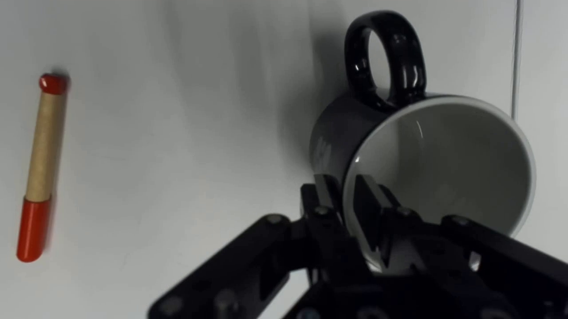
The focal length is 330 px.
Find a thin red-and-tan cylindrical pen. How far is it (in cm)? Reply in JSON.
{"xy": [42, 160], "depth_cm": 21.9}
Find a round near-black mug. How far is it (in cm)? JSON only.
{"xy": [426, 151], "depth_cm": 22.1}
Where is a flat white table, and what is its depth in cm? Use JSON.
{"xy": [155, 225], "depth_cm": 24.6}
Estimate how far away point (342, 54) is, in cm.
22.4
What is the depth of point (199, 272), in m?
0.094
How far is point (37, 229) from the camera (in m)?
0.230
